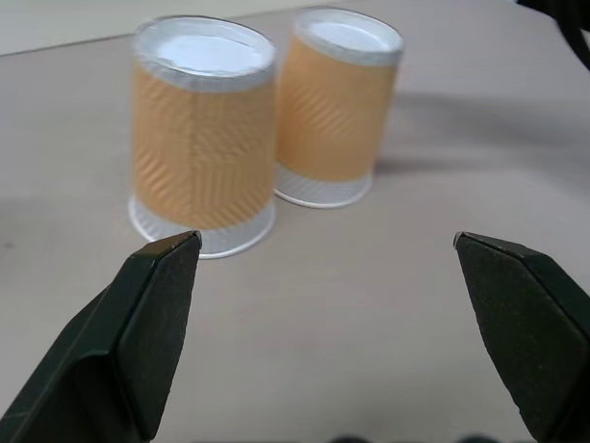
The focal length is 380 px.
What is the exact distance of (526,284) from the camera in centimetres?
7.3

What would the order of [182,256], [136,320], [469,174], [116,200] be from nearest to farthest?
[136,320]
[182,256]
[116,200]
[469,174]

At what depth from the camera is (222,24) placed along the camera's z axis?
0.530 ft

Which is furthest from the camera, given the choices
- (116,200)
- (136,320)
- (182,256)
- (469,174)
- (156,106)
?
(469,174)

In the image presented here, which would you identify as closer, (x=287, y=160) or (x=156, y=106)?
(x=156, y=106)

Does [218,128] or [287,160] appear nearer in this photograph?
[218,128]

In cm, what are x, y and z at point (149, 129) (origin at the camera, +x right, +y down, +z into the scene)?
(-5.9, -3.8, 15.5)

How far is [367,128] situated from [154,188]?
111mm

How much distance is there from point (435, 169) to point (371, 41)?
116mm

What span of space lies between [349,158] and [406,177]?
2.70 inches

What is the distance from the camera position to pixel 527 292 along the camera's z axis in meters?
0.07

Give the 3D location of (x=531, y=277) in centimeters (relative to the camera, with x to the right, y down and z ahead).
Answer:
(4.5, 1.1, 7.2)

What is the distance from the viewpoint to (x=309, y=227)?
0.712 feet

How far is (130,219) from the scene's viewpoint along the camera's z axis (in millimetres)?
197

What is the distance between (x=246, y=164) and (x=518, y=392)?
12.7cm

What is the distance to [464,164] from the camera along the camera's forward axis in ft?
0.93

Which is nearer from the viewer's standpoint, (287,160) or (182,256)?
(182,256)

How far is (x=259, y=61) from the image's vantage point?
15.1 centimetres

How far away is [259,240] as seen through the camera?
0.659 ft

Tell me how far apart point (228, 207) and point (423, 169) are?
0.16 m

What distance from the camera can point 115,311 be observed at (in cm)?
6.3

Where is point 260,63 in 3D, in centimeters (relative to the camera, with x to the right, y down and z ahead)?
(-1.4, -6.3, 15.0)

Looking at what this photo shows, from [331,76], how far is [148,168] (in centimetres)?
9.5
